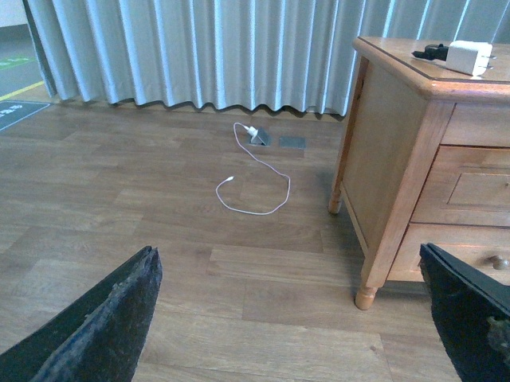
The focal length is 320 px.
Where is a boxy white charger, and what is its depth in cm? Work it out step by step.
Location: (470, 56)
Endpoints: (448, 51), (488, 61)
Apparent size = √((488 - 448)² + (61 - 51)²) = 41 px
Physical size ≈ 5.4 cm
Distance from the camera = focal length · physical size / apparent size = 320 · 5.4 / 41 = 42.1 cm
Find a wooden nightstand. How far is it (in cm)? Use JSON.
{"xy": [394, 128], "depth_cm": 54.6}
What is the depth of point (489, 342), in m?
0.072
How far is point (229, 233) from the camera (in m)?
0.938
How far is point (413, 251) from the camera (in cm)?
59.7
